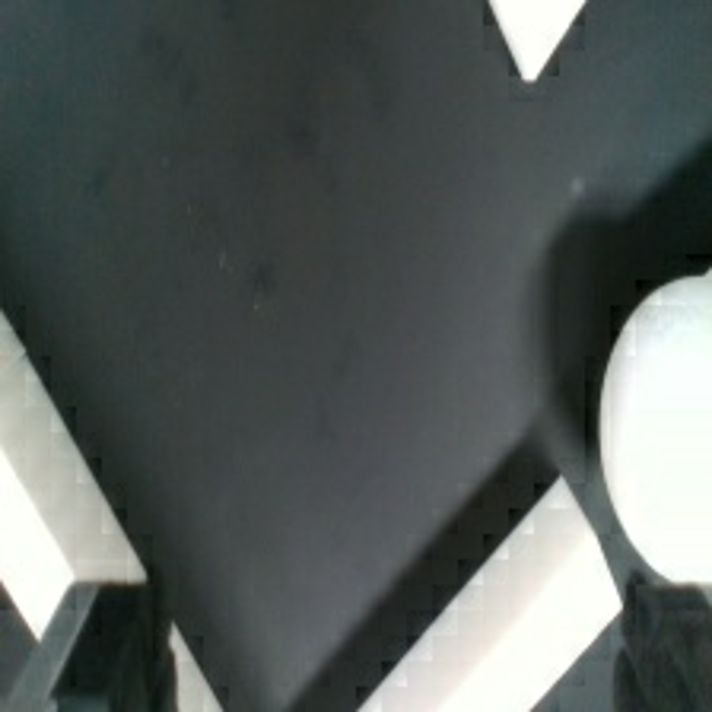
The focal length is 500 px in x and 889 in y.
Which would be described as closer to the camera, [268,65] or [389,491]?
[268,65]

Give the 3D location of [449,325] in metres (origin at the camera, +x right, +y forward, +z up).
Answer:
(0.035, 0.197, 0.005)

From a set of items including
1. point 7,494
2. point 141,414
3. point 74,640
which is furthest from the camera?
point 141,414

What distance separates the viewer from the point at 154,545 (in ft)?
0.677

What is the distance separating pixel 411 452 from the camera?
20.5cm

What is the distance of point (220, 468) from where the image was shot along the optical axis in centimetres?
20.2

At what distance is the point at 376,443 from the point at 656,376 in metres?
0.099

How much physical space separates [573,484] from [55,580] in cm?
19.8

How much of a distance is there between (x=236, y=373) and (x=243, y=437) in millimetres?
15

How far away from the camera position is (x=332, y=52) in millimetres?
179

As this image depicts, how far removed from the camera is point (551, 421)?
0.205m

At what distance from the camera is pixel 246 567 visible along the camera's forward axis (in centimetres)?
21.0

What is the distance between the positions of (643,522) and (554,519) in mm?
35

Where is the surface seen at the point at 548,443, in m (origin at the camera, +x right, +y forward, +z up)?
(0.077, 0.206, -0.021)

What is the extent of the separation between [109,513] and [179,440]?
0.033m

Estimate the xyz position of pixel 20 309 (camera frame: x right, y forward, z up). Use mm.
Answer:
(-128, 189, 9)

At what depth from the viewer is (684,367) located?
0.155 m

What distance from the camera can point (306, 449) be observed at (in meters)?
0.203

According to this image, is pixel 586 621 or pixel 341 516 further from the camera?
pixel 341 516

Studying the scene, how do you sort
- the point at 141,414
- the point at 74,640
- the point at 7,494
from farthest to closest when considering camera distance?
the point at 141,414, the point at 7,494, the point at 74,640

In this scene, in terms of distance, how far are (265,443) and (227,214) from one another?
0.173 feet

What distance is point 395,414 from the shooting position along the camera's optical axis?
0.202 meters

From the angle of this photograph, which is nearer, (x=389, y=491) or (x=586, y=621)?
(x=586, y=621)
